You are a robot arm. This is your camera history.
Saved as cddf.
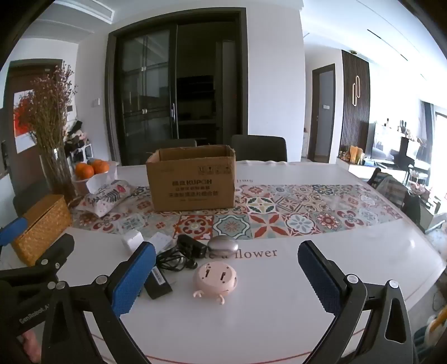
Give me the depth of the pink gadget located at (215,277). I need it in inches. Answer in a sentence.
The pink gadget located at (215,277) is at a depth of 9.7 in.
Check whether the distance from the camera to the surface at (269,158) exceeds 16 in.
Yes
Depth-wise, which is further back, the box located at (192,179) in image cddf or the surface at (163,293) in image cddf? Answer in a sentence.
Of the box located at (192,179) in image cddf and the surface at (163,293) in image cddf, the camera is farther from the box located at (192,179) in image cddf.
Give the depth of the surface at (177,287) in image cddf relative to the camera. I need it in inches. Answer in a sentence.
The distance from the camera to the surface at (177,287) in image cddf is 10.2 in.
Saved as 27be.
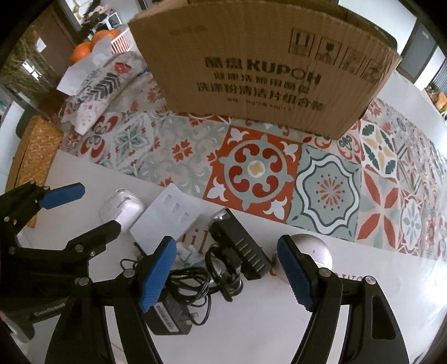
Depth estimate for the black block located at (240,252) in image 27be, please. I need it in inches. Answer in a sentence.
The black block located at (240,252) in image 27be is at a depth of 5.5 in.
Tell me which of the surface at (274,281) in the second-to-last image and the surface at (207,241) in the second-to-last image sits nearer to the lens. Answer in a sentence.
The surface at (274,281) in the second-to-last image and the surface at (207,241) in the second-to-last image differ in depth, and the closer of them is the surface at (274,281) in the second-to-last image.
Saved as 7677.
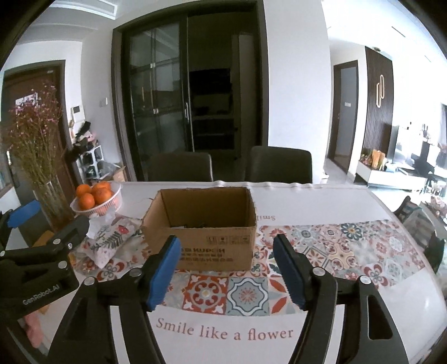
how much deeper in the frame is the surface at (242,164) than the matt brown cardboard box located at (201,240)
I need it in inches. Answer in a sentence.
The distance from the camera to the surface at (242,164) exceeds that to the matt brown cardboard box located at (201,240) by 60.3 in.
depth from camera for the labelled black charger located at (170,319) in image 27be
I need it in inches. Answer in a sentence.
Measured from the camera, the labelled black charger located at (170,319) in image 27be is 4.9 in away.
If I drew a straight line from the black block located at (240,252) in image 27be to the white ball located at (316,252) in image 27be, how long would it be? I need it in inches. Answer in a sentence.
Measured in 3D, the distance from the black block located at (240,252) in image 27be to the white ball located at (316,252) in image 27be is 2.7 in.
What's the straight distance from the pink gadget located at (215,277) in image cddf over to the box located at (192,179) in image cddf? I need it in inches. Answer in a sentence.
From the pink gadget located at (215,277) in image cddf to the box located at (192,179) in image cddf it is 9.9 in.
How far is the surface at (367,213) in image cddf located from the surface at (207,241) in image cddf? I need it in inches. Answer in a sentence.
The estimated distance from the surface at (207,241) in image cddf to the surface at (367,213) in image cddf is 20.5 in.
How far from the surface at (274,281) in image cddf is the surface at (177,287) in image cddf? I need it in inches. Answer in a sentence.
distance from the surface at (177,287) in image cddf to the surface at (274,281) in image cddf is roughly 6.8 in
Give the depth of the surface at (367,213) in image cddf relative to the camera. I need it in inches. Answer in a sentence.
The surface at (367,213) in image cddf appears at a camera distance of 16.9 in.
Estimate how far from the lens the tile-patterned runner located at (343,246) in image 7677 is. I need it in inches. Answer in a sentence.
From the lens, the tile-patterned runner located at (343,246) in image 7677 is about 16.1 in away.
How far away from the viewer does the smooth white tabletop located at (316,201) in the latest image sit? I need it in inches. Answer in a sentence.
The range from the camera to the smooth white tabletop located at (316,201) in the latest image is 24.5 in.
